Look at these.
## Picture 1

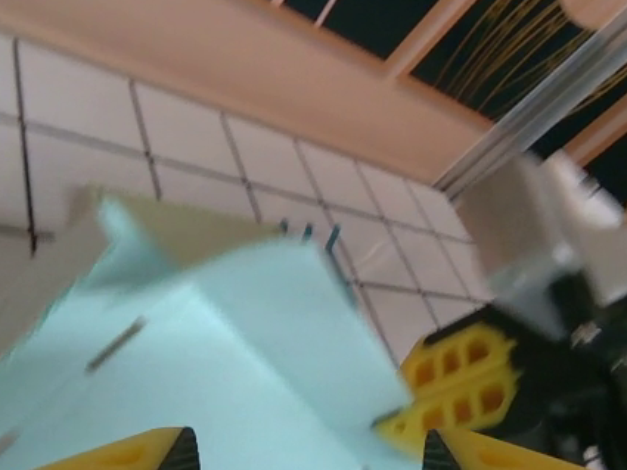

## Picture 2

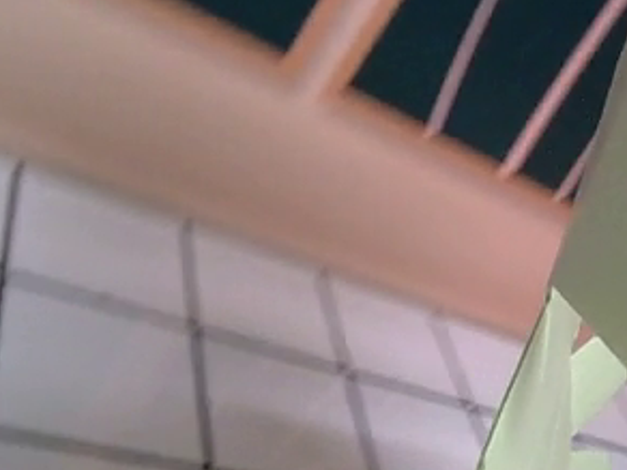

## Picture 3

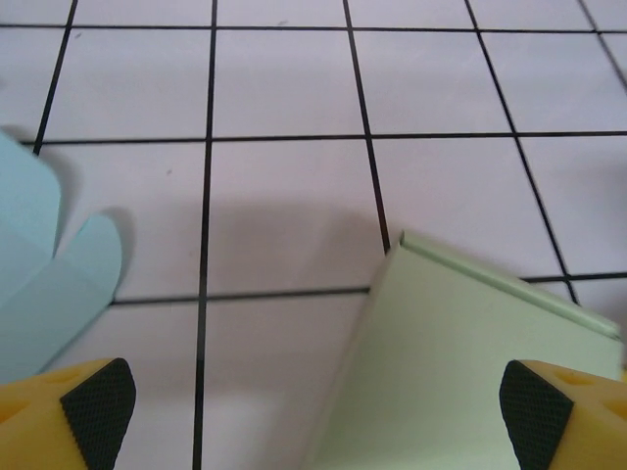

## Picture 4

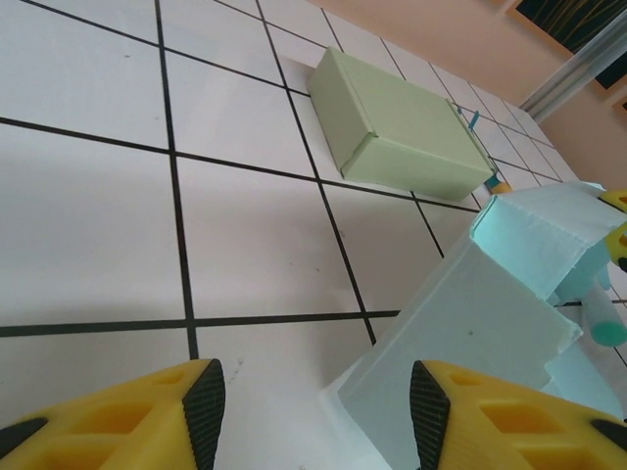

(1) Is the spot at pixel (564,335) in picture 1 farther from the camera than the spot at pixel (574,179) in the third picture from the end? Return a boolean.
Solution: false
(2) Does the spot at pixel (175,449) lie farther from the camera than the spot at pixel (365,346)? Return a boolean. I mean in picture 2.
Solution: false
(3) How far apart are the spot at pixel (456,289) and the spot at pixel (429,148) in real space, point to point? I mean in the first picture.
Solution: 23.9 cm
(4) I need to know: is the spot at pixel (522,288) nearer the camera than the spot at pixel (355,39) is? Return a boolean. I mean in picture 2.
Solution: false
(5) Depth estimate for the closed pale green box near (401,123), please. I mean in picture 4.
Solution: 29.7 cm
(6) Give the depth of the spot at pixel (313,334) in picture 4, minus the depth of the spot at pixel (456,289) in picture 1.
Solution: -48.5 cm
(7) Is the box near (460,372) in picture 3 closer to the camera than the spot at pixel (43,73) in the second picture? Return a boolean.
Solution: true
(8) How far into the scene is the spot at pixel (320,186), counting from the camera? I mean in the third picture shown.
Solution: 22.9 cm
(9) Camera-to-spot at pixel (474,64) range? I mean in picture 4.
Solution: 66.0 cm
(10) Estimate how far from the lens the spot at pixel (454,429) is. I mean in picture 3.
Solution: 17.8 cm
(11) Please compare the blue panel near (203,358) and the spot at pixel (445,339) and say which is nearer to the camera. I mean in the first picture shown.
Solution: the blue panel near (203,358)
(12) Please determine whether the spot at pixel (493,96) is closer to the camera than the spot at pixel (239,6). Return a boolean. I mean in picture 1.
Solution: false
